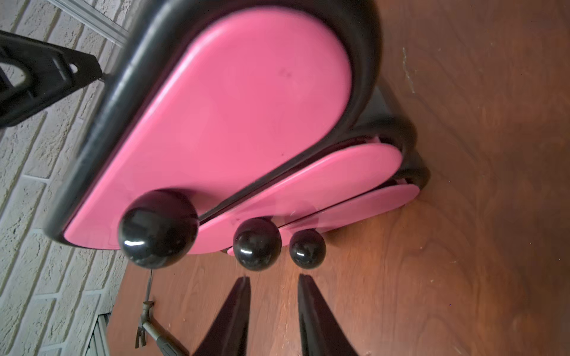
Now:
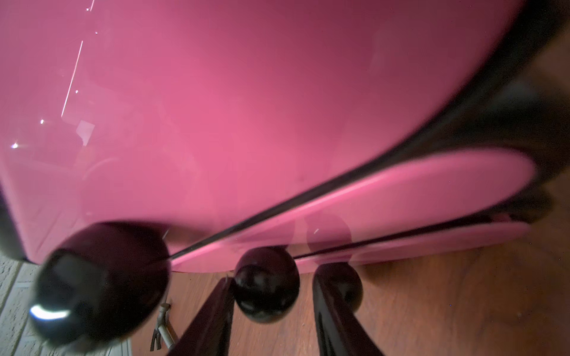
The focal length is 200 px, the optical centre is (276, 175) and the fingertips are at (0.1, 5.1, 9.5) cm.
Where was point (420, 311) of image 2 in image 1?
[365, 259]
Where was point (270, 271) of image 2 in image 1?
[260, 233]
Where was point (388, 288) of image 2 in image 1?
[344, 247]
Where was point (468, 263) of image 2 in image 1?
[394, 221]
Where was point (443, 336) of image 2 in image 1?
[379, 272]
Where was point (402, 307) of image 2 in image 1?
[354, 258]
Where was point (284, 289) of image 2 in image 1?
[270, 246]
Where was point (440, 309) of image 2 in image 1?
[378, 254]
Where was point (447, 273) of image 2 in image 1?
[382, 229]
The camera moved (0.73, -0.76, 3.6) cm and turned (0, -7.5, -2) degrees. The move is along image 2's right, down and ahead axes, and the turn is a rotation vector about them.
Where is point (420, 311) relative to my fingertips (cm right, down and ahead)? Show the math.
Match in image 1: (365, 259)
Lens distortion: small
With the camera's turn undone = (365, 259) rotated by (0, 7.5, 2) degrees = (395, 269)
Shift in y = 269 − 311 = -42 px
Pixels from centre = 269 − 175 = 94 px
Depth = (focal length × move down − pixels from centre × move ahead) ÷ shift = (200 × (-0.76) − 94 × 3.6) ÷ (-42) = (-152 − 338.4) ÷ (-42) = -490.4 ÷ (-42) = 11.7 cm
Right of the camera ≈ 8.5 cm
Down from the camera ≈ 7.5 cm
Offset = (right, down, depth) − fingertips = (8.5, 7.5, 11.7) − (0.1, 5.1, 9.5) = (8.4, 2.4, 2.2) cm
Would the fingertips close on that exact spot? no
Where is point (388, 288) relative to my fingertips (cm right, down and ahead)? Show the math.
Match in image 1: (344, 247)
Lens distortion: small
With the camera's turn undone = (344, 247) rotated by (0, 7.5, 2) degrees = (372, 254)
Shift in y = 254 − 288 = -34 px
Pixels from centre = 254 − 175 = 79 px
Depth = (focal length × move down − pixels from centre × move ahead) ÷ shift = (200 × (-0.76) − 79 × 3.6) ÷ (-34) = (-152 − 284.4) ÷ (-34) = -436.4 ÷ (-34) = 12.8 cm
Right of the camera ≈ 7.2 cm
Down from the camera ≈ 6.8 cm
Offset = (right, down, depth) − fingertips = (7.2, 6.8, 12.8) − (0.1, 5.1, 9.5) = (7.1, 1.7, 3.3) cm
Would the fingertips close on that exact spot? no
